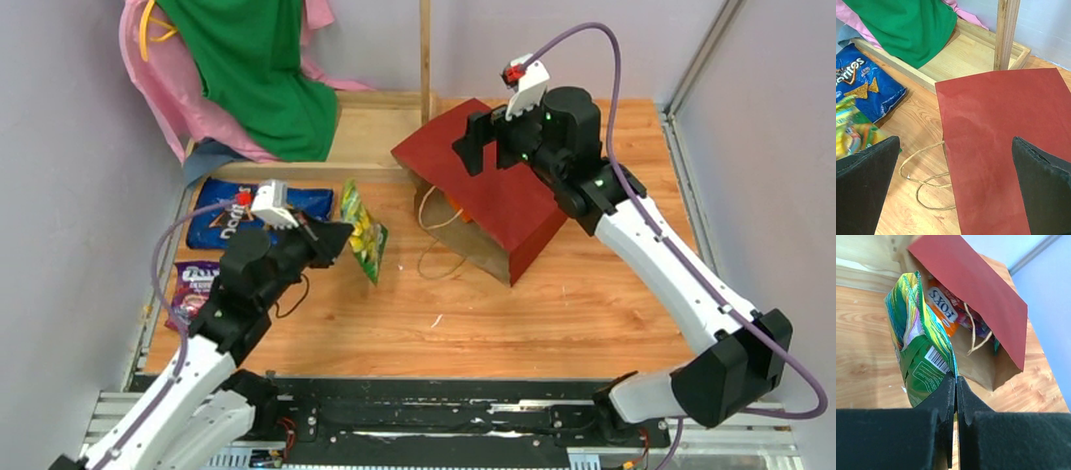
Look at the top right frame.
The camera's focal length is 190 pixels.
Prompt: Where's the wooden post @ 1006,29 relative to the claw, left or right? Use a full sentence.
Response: The side of the gripper that the wooden post @ 1006,29 is on is the right.

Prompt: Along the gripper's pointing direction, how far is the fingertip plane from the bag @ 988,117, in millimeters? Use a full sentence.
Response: Along where the gripper points, the separation between its tips and the bag @ 988,117 is 134 millimeters.

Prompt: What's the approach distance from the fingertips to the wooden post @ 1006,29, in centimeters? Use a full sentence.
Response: Ignoring sideways offset, the wooden post @ 1006,29 is ahead of the fingertips along the gripper's pointing direction by 24.6 centimeters.

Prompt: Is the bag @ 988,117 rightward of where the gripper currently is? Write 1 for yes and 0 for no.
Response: 1

